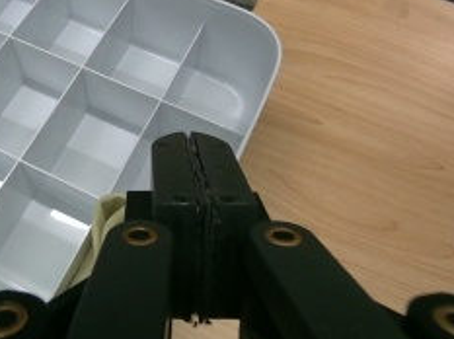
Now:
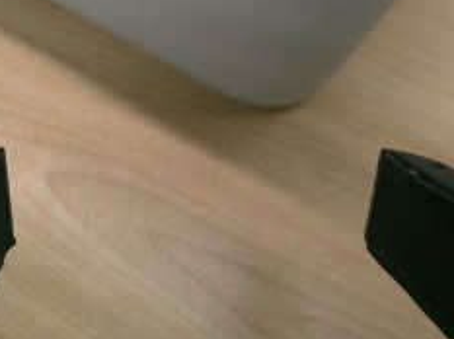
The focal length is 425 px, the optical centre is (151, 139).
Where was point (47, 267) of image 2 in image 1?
out of view
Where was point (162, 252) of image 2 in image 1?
out of view
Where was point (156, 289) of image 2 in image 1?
out of view
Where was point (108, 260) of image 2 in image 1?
out of view
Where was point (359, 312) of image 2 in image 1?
out of view
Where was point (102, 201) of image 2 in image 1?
out of view
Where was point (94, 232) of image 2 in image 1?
out of view
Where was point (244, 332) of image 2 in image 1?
out of view
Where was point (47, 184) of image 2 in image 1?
out of view
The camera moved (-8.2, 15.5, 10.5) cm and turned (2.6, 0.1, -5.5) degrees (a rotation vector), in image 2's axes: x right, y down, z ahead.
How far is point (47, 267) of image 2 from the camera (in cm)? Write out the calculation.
Same point in image 1: out of view, so can't triangulate
Depth by eye ≈ 12.8 cm
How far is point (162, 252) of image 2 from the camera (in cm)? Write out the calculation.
Same point in image 1: out of view, so can't triangulate
Depth by eye ≈ 13.2 cm
